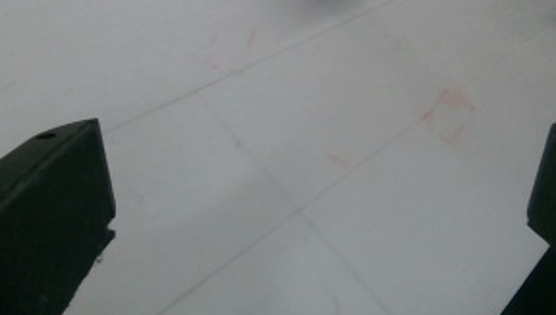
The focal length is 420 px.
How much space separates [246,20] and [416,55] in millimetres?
125

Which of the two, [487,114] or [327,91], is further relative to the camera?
[487,114]

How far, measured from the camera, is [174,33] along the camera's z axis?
0.27 metres

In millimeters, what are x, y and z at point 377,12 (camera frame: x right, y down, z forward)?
(77, -111, 323)

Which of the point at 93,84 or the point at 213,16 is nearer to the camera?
the point at 93,84

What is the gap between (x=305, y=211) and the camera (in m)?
0.22

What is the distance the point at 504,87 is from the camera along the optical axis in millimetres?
310

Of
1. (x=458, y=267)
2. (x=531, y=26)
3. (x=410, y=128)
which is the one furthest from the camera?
(x=531, y=26)

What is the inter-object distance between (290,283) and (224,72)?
13.2 centimetres

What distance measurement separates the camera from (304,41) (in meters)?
0.29

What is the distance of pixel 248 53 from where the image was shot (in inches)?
10.63

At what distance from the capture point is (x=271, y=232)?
20.6 centimetres

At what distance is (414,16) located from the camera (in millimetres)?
331

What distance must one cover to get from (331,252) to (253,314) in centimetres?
5.0

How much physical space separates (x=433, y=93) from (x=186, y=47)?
167 mm

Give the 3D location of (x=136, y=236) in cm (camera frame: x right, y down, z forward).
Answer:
(-6.4, 3.6, 19.1)

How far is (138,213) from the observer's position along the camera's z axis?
19.7 centimetres

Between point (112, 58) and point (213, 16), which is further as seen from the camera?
point (213, 16)

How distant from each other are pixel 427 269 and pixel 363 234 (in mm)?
38

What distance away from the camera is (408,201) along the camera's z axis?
0.23 m

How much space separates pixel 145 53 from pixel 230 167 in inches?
3.55

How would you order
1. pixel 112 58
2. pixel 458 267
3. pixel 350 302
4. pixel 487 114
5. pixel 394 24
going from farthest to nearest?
pixel 394 24, pixel 487 114, pixel 112 58, pixel 458 267, pixel 350 302

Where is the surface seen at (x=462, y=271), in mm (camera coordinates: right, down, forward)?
(99, 61, 217)
